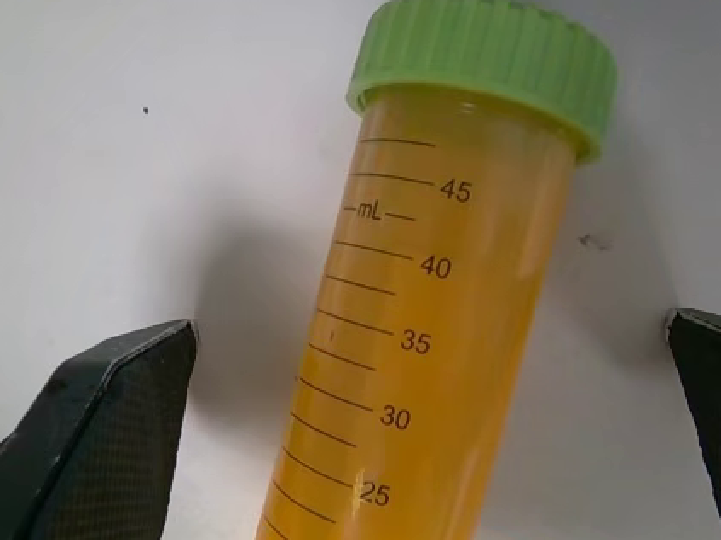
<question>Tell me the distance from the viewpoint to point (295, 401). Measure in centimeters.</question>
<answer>9.5 cm or so.</answer>
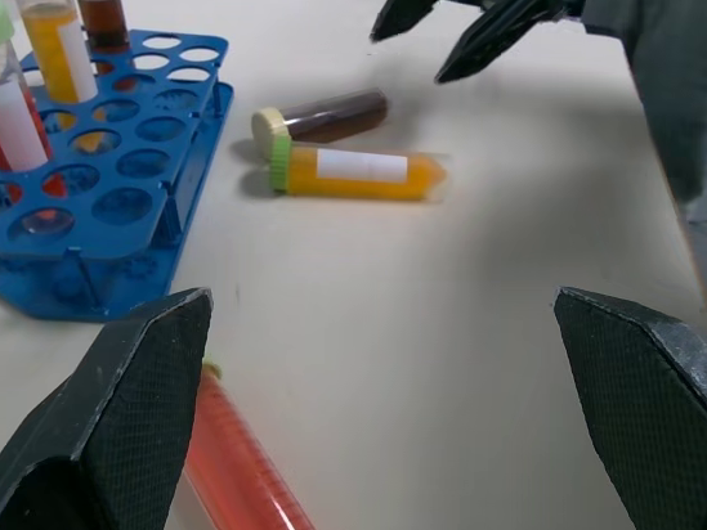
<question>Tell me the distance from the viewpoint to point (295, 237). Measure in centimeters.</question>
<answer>29.9 cm or so.</answer>
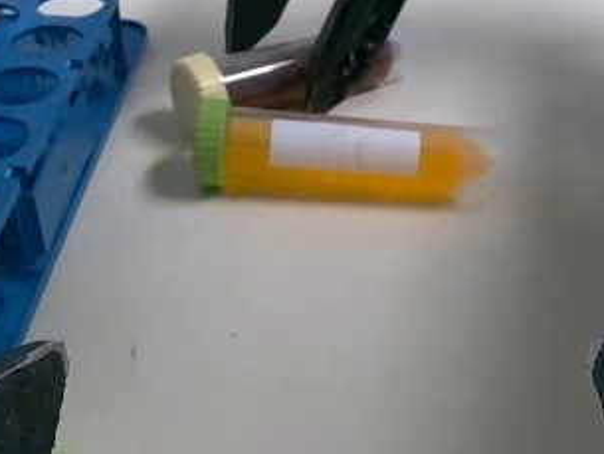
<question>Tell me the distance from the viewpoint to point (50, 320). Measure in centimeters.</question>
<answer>25.5 cm or so.</answer>
